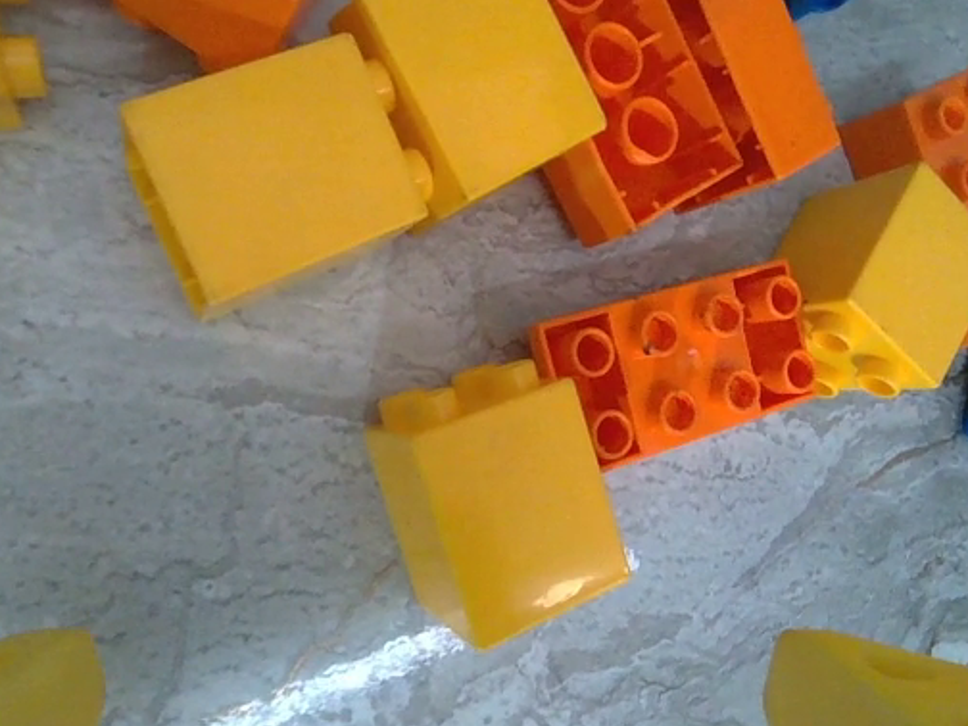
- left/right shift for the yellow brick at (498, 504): 1 cm right
